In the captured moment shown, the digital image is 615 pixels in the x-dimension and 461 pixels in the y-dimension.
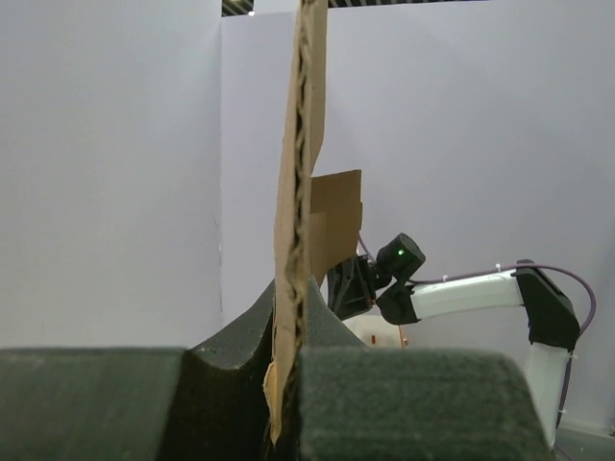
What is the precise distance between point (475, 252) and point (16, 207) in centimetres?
88.6

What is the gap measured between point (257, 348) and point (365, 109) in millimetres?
881

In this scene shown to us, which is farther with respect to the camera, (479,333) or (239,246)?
(239,246)

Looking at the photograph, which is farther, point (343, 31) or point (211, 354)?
point (343, 31)

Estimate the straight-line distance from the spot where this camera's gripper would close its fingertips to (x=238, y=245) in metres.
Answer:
0.95

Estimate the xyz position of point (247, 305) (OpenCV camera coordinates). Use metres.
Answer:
(-0.188, 0.208, 1.115)

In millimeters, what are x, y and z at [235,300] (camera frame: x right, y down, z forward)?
(-224, 192, 1121)

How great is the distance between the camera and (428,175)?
878 millimetres

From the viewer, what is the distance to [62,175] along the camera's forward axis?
0.59 metres

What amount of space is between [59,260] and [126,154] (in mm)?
230

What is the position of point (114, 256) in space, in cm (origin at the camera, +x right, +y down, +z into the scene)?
(-37.4, 4.1, 71.3)

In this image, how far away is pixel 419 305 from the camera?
669 mm

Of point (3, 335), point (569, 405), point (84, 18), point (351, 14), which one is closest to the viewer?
point (3, 335)

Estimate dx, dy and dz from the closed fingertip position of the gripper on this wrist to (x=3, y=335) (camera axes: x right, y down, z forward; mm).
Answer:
(-430, 124, 380)

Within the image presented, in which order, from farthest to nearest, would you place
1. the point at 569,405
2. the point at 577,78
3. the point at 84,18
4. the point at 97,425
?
the point at 569,405 → the point at 577,78 → the point at 84,18 → the point at 97,425

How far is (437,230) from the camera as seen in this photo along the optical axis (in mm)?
902

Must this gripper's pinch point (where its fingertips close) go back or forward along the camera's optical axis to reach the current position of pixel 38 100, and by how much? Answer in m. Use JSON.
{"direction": "forward", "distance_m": 0.390}

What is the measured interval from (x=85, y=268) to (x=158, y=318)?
0.824 ft

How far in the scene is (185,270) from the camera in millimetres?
942

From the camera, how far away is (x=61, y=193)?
1.931 ft

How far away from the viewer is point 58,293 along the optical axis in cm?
60.5

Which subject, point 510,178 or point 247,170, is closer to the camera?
point 510,178

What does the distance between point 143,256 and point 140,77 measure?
35.7cm

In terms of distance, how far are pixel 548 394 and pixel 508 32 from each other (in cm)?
69.7

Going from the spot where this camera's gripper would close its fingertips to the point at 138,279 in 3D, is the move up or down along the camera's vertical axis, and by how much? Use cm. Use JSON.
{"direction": "down", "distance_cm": 7.2}

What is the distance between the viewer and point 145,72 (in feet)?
2.40

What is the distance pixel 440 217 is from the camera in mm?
892
